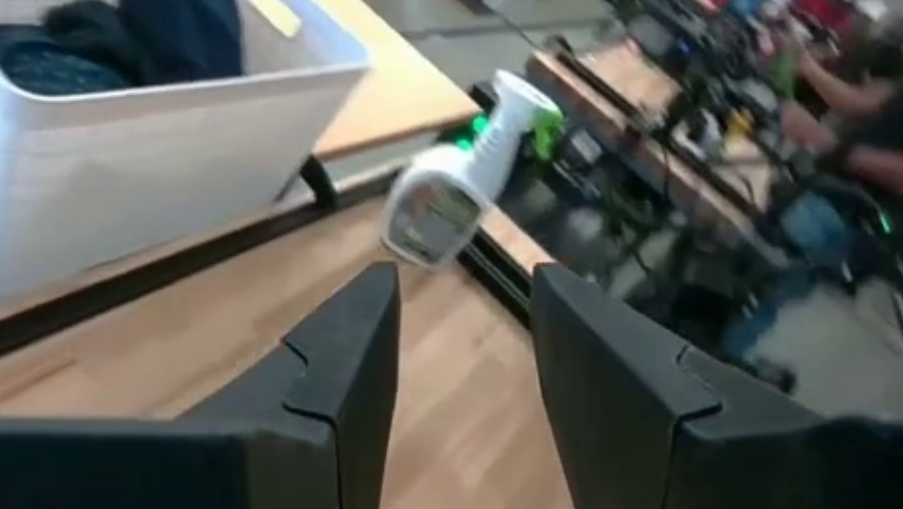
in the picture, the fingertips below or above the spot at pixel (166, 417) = above
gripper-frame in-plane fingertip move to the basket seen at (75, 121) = 8.8 inches to the left / 1.7 inches down
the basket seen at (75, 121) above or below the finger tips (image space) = above
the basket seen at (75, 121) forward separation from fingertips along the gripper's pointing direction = 11.4 inches
